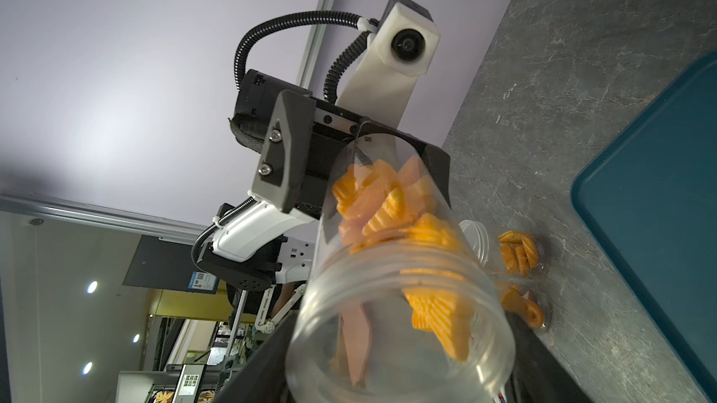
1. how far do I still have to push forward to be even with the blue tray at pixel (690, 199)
Something like 7.2 inches.
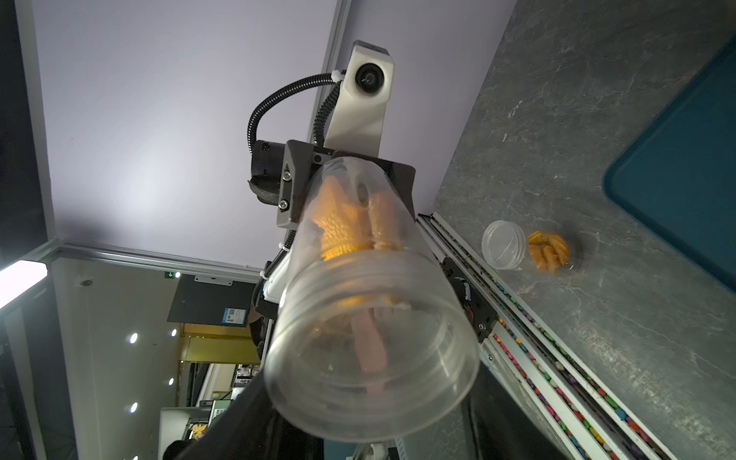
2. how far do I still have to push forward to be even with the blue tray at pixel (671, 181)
Something like 8.8 inches.
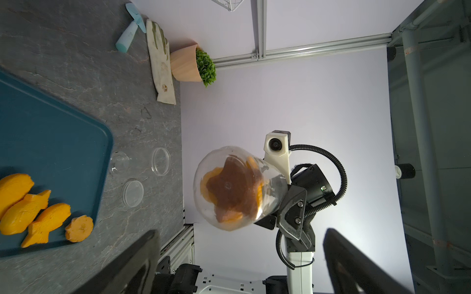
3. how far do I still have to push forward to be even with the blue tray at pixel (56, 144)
Something like 7.3 inches.
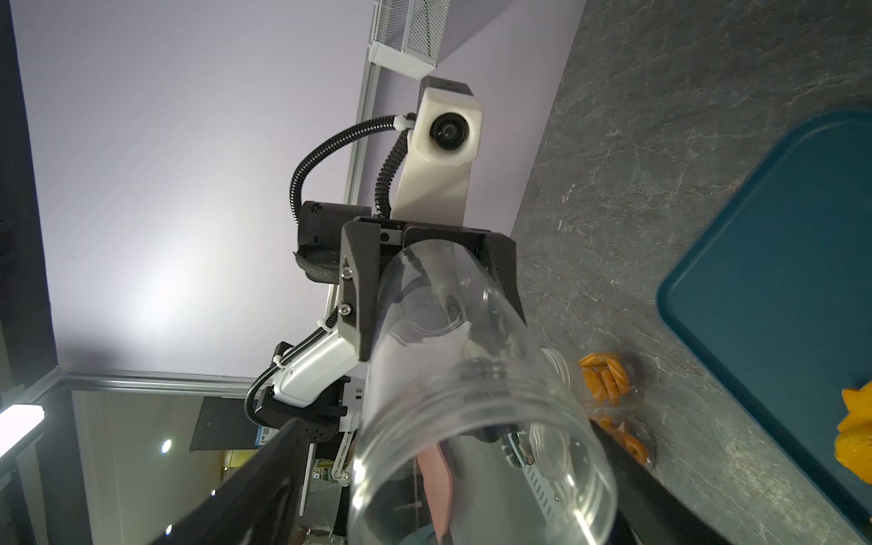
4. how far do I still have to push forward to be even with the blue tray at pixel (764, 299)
Something like 6.8 inches.
